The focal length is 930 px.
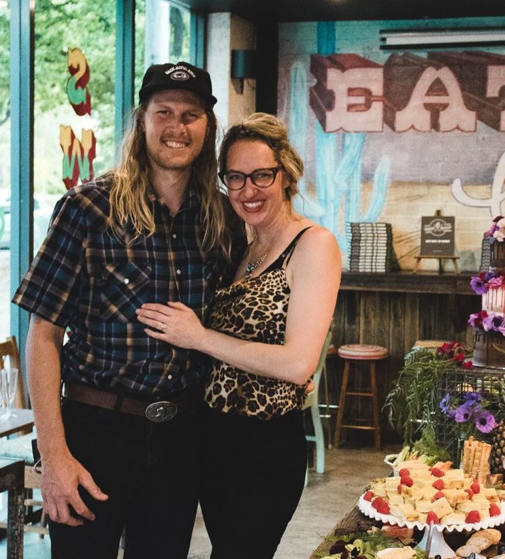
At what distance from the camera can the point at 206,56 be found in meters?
6.66

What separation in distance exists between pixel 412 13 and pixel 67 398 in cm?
512

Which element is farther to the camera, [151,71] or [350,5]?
[350,5]

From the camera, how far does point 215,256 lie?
7.41 ft

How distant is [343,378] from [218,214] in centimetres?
454

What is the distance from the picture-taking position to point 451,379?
125 inches

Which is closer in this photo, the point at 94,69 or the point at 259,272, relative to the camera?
the point at 259,272

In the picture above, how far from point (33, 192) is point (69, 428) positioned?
2.85 m

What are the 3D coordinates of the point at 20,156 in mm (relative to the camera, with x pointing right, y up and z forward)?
(-1159, 614, 4710)

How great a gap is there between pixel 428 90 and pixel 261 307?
4879 millimetres

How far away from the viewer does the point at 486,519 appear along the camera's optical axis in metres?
2.22

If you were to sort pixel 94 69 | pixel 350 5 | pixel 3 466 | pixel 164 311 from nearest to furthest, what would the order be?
pixel 164 311 < pixel 3 466 < pixel 94 69 < pixel 350 5

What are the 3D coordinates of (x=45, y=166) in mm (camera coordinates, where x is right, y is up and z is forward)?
(-1078, 587, 4906)

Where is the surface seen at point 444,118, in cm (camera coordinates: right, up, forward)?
(139, 116, 665)

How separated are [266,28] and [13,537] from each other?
16.3ft

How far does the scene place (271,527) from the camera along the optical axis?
2196mm

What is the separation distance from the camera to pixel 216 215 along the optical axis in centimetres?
226

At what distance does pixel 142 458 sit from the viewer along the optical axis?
2.12 m

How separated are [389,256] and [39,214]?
8.90ft

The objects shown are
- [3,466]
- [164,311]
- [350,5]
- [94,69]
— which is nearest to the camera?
[164,311]

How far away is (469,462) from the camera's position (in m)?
2.65

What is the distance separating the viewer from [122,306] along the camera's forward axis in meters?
2.11
